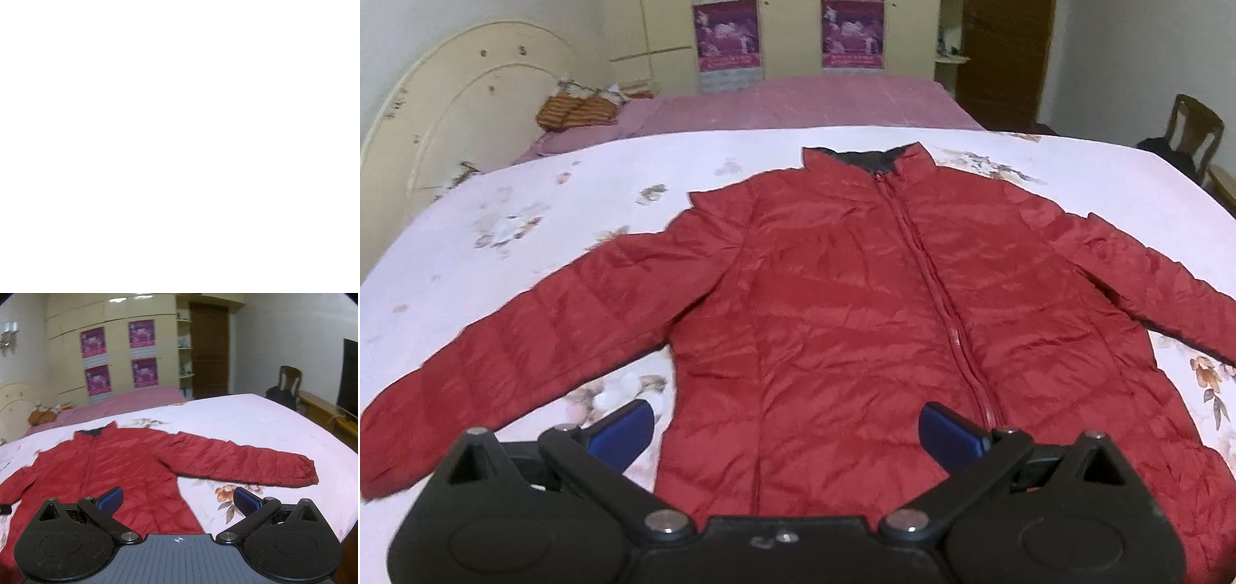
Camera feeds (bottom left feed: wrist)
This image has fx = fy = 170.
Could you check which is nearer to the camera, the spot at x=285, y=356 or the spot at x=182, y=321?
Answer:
the spot at x=285, y=356
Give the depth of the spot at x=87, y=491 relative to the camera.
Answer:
about 0.34 m
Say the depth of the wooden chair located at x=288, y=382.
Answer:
about 1.83 m
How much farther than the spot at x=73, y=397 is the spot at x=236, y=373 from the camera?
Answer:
about 0.90 m
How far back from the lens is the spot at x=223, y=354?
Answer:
about 2.89 m
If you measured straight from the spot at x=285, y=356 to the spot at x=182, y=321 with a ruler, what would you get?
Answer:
about 1.67 m
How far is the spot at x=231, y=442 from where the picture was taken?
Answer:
about 0.47 m
